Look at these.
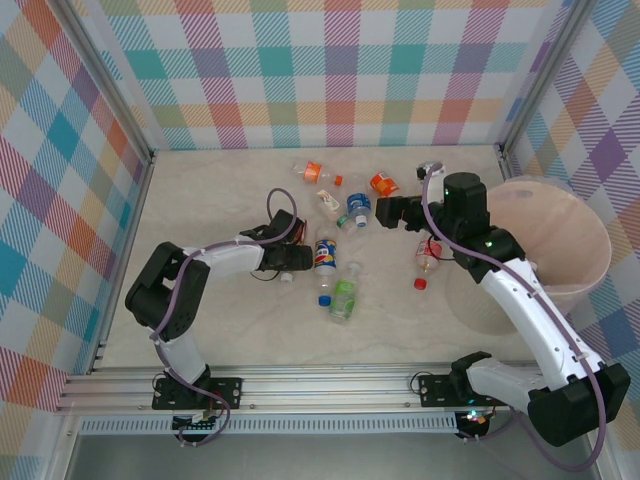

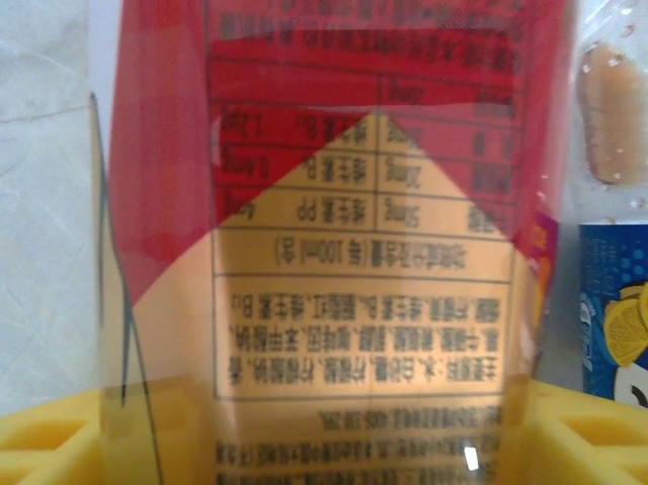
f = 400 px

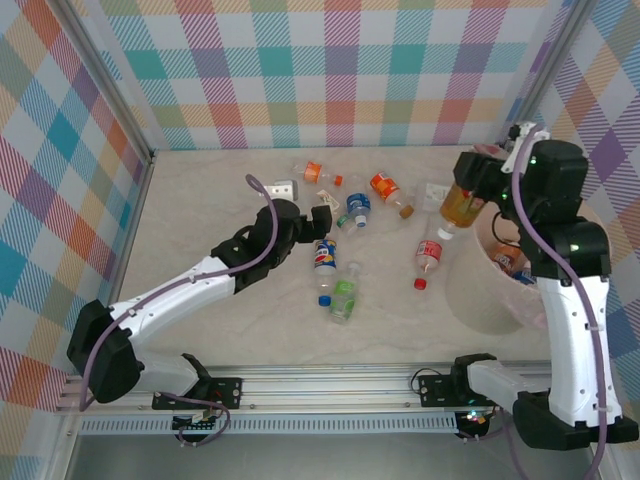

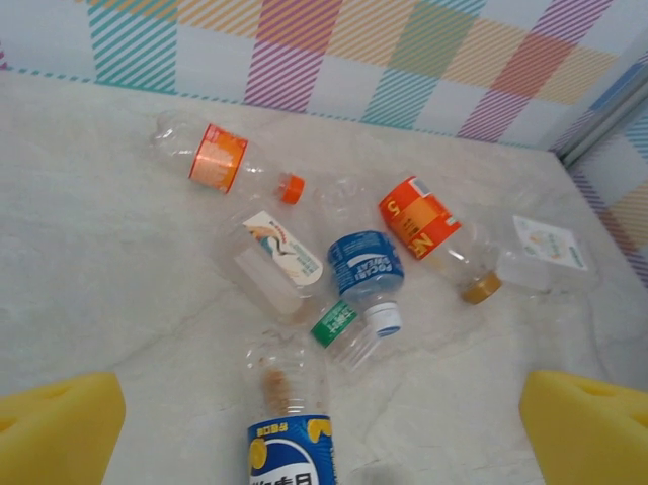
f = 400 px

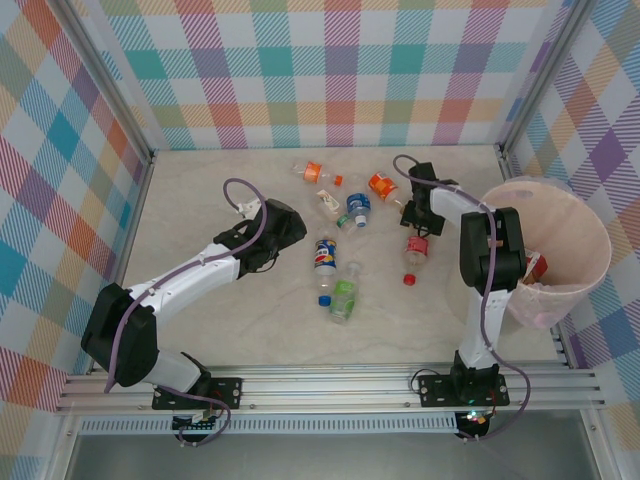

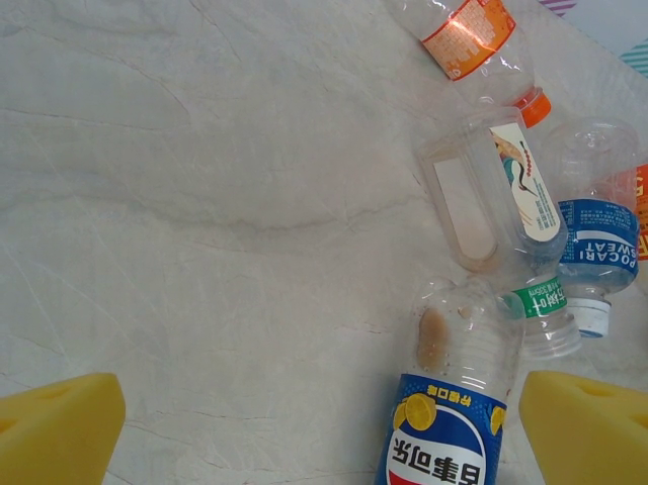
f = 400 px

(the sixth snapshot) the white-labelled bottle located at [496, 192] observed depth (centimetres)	24.2
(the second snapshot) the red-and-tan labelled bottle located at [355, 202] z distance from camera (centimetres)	5.4
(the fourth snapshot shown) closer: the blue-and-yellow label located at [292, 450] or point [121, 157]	blue-and-yellow label located at [292, 450]
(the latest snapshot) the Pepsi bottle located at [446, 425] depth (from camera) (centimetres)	19.2
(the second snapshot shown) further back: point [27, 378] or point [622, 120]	point [622, 120]
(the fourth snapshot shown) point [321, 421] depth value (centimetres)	26.1
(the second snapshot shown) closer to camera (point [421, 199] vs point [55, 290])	point [421, 199]
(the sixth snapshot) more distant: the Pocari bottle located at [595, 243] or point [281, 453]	Pocari bottle located at [595, 243]
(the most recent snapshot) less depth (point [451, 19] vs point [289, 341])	point [289, 341]
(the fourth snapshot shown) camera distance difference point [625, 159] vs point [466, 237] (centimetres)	23.9
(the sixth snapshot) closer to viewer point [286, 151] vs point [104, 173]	point [104, 173]
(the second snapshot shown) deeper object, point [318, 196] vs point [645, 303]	point [645, 303]
